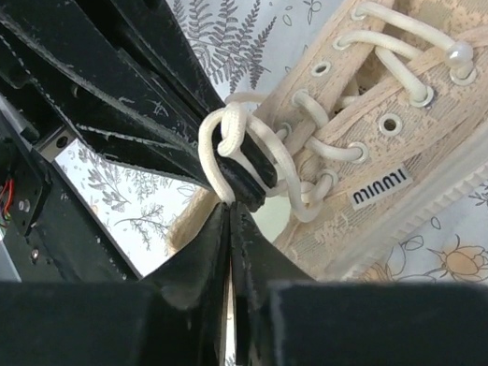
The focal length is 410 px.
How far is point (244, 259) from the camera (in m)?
0.09
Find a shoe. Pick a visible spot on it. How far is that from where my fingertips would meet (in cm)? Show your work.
Where the fingertips would meet: at (230, 210), depth ~ 14.9 cm
Shoe: at (461, 49), depth ~ 14.2 cm
Forward = object depth - fingertip depth = 14.2 - 14.9 = -0.7 cm
Right of the fingertips ~ 8.2 cm
Down from the fingertips ~ -5.8 cm
Straight-line distance = sqrt(forward**2 + right**2 + down**2) = sqrt((-0.7)**2 + 8.2**2 + (-5.8)**2) = 10.1 cm
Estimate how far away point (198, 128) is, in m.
0.14
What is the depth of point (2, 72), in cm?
14.9
